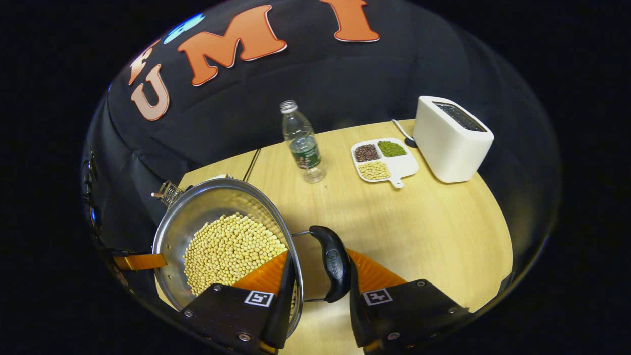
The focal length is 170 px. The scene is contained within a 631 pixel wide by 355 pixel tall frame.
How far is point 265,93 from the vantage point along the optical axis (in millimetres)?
448

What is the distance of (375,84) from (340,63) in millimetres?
147

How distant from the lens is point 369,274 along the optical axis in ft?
0.291

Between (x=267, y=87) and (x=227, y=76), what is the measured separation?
0.153 m

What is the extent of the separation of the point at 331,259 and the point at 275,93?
1.759ft

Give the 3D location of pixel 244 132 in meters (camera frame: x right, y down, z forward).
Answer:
(-0.267, -0.193, 0.551)

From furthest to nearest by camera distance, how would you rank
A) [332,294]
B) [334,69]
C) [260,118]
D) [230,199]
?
[260,118] → [334,69] → [230,199] → [332,294]

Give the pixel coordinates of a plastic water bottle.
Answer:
(302, 142)

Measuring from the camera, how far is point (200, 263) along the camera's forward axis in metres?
0.173

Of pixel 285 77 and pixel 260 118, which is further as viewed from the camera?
pixel 260 118

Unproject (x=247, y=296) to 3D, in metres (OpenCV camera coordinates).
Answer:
(-0.037, 0.072, 0.059)

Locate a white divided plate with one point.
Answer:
(403,167)

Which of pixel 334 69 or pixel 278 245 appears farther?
pixel 334 69

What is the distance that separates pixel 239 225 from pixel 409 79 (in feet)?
2.318

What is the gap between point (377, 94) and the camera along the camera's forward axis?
1.576 ft

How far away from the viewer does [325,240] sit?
4.57 inches

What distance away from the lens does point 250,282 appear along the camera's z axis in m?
0.081

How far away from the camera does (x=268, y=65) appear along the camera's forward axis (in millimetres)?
373

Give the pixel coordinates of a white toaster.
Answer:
[448, 142]

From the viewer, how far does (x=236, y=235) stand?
201mm
